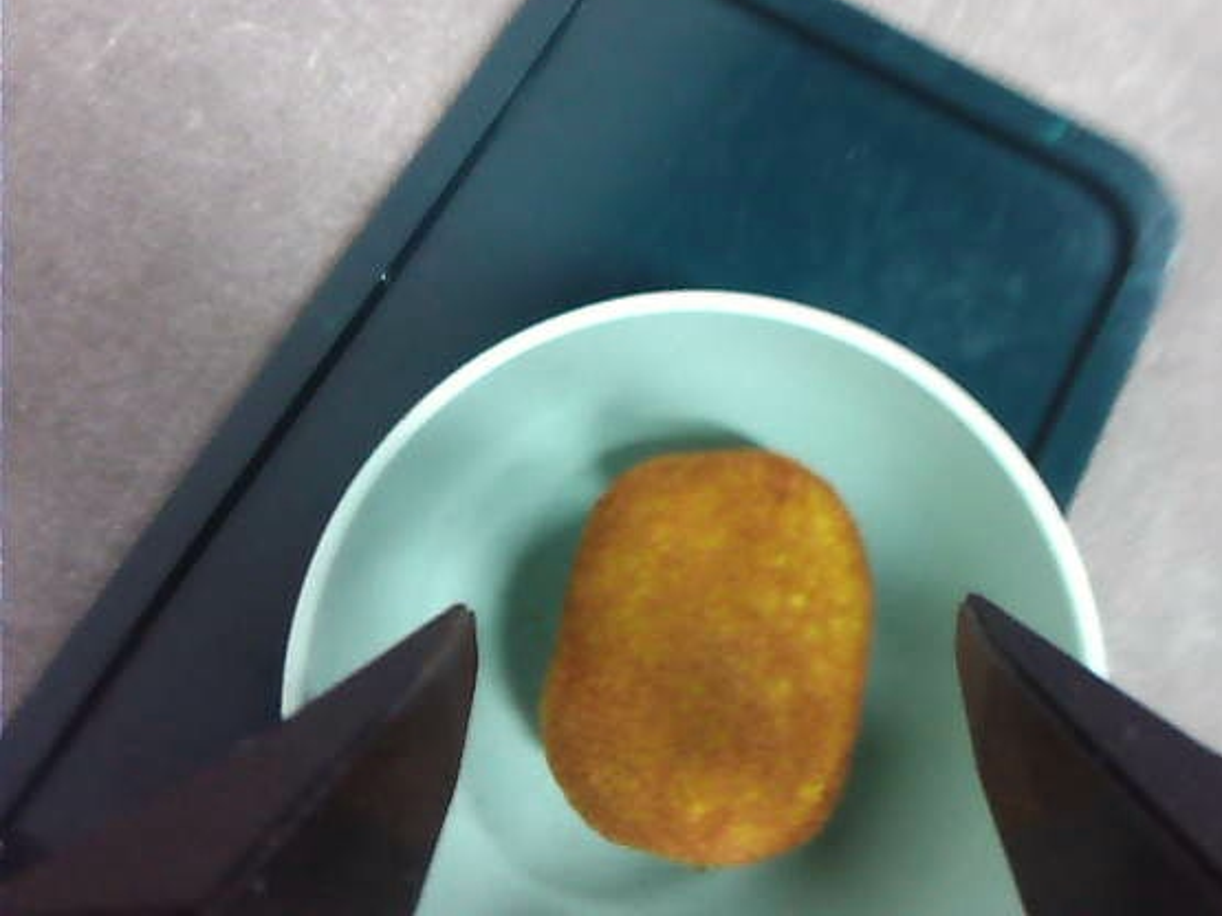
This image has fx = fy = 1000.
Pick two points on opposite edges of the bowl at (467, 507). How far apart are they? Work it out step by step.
Physical size ≈ 12.2 cm
Edge pixels: (298, 603), (1090, 603)
Apparent size = 1090 - 298 = 792 px
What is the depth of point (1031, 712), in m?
0.097
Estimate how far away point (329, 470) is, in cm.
21.1
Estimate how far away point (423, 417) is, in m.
0.162
